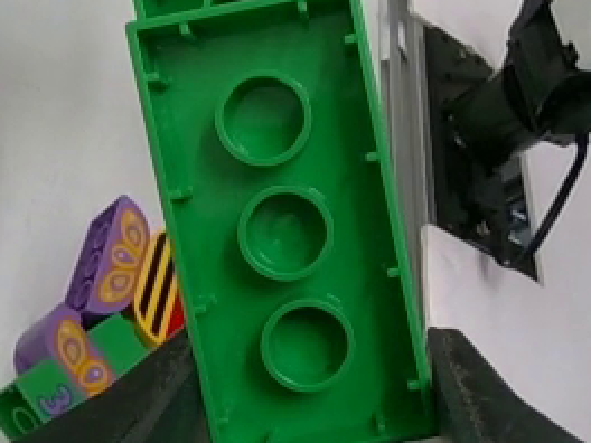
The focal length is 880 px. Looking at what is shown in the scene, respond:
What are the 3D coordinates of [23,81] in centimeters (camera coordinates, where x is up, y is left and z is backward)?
(6.9, 13.3, -44.5)

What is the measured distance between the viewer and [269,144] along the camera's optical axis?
132mm

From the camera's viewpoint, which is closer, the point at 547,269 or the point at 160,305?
the point at 160,305

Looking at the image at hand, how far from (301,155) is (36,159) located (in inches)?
12.77

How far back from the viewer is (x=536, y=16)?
575 mm

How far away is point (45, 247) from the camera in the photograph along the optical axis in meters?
0.413

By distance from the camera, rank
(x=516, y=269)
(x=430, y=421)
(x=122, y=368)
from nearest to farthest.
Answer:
(x=430, y=421)
(x=122, y=368)
(x=516, y=269)

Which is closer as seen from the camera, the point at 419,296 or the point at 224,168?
the point at 224,168

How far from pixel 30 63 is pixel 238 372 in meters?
0.362

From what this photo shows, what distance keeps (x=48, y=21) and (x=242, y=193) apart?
0.376 metres

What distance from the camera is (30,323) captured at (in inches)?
15.42

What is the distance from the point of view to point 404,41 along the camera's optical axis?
2.285ft

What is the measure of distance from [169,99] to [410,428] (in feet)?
0.193

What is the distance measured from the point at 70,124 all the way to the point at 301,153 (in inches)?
13.49

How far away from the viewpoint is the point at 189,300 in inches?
4.94

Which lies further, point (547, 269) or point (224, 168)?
point (547, 269)

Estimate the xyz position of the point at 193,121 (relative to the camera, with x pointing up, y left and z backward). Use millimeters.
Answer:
(15, 15, -131)

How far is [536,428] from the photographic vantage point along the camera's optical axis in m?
0.095

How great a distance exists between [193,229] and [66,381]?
24.6cm

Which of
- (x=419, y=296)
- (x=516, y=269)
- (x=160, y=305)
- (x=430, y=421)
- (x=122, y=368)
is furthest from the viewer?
(x=516, y=269)

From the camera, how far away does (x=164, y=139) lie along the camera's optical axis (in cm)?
12.8

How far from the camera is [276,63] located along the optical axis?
0.432ft

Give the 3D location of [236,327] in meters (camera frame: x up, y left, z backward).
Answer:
(-0.015, 0.008, -0.127)
